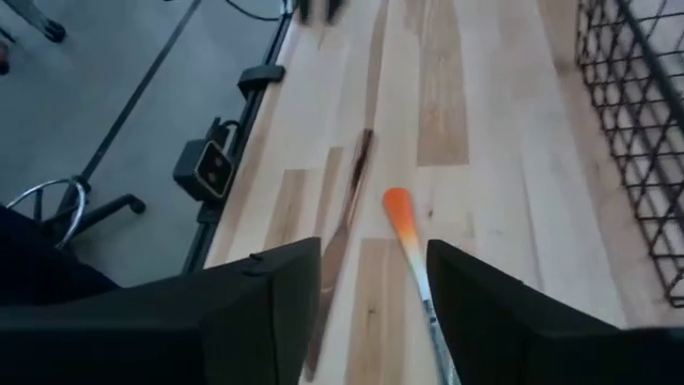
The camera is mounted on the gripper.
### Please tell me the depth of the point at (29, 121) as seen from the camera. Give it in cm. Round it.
221 centimetres

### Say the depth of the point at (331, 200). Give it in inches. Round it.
13 inches

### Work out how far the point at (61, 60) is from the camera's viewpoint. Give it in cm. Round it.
257 centimetres

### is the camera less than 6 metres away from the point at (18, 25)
yep

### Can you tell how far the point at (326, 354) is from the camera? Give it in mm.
249 millimetres

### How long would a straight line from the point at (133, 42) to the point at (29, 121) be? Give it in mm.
844 millimetres

